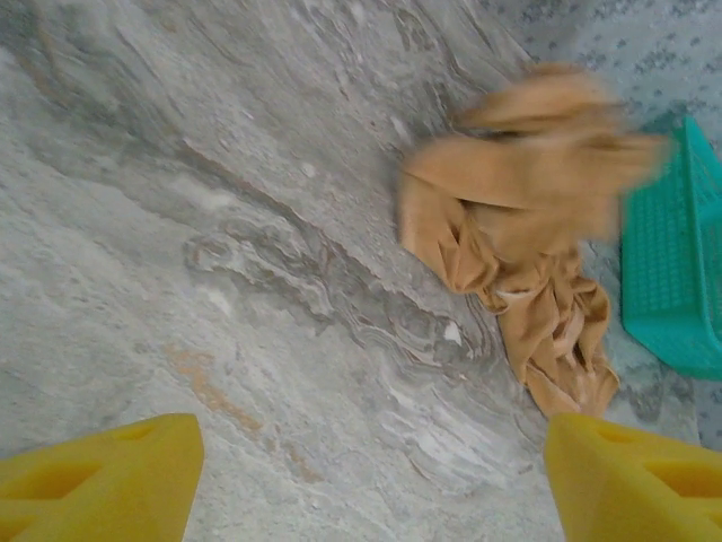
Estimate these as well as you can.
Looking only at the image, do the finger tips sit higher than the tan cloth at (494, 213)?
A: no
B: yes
A
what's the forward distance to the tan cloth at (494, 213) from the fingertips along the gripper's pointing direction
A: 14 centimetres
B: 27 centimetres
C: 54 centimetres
B
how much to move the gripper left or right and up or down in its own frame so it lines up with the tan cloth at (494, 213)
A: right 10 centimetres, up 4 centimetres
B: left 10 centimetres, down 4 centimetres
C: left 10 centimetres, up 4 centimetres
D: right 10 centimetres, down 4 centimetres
D
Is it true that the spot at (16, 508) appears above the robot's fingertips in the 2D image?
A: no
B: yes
A
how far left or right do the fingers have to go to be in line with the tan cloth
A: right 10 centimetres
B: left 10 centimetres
A
